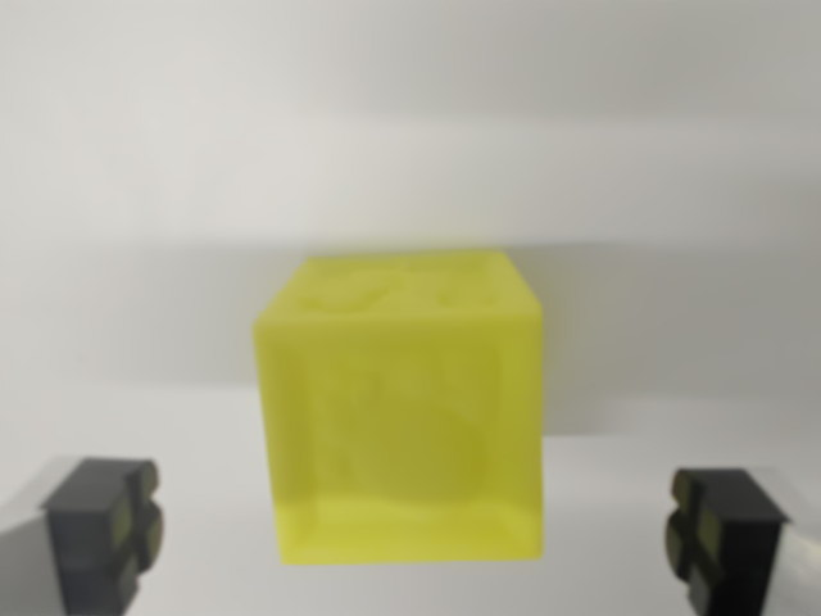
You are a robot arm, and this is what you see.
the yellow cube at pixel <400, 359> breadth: 0.055 m
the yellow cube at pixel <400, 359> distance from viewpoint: 0.126 m
